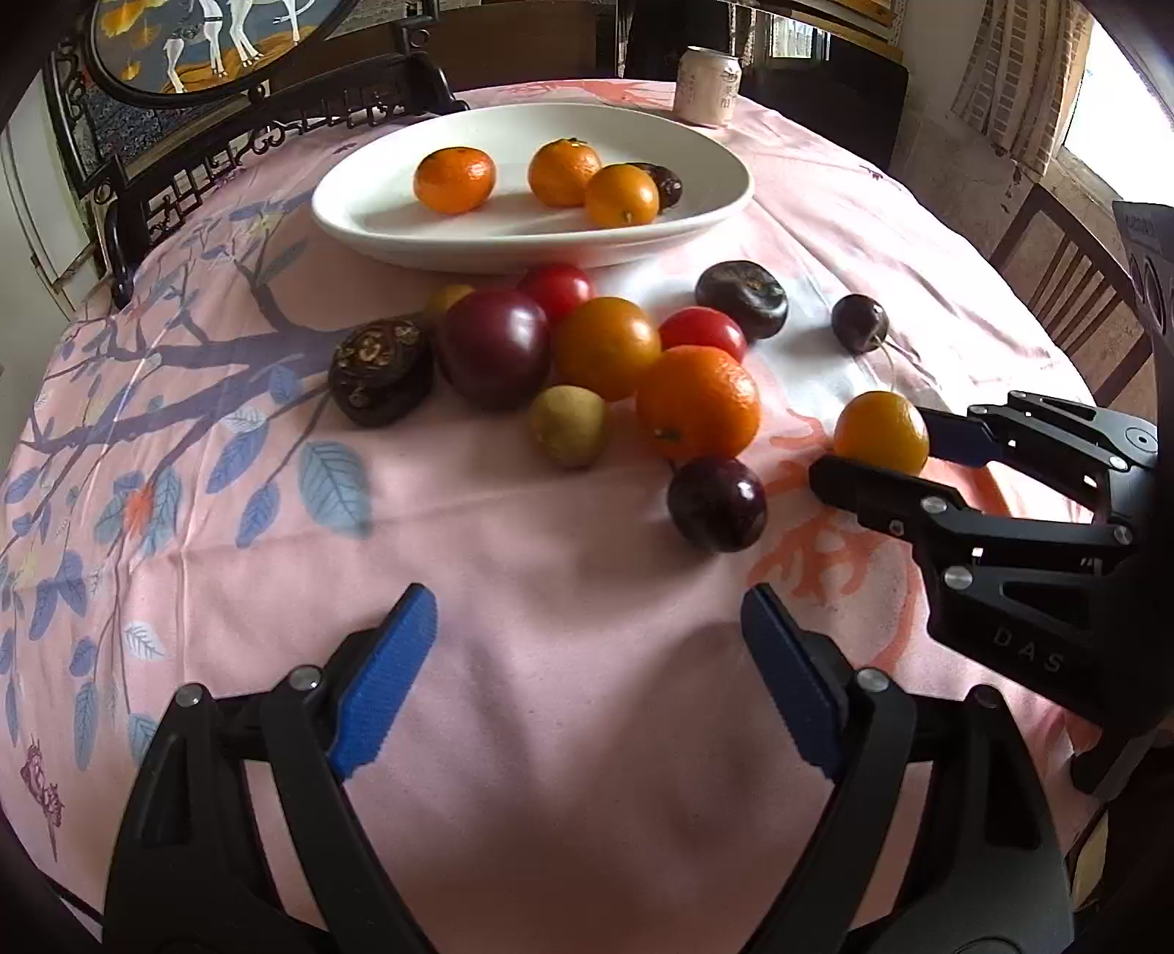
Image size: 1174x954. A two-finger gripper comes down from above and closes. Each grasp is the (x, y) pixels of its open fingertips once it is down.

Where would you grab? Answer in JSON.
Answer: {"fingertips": [[838, 294], [876, 385]]}

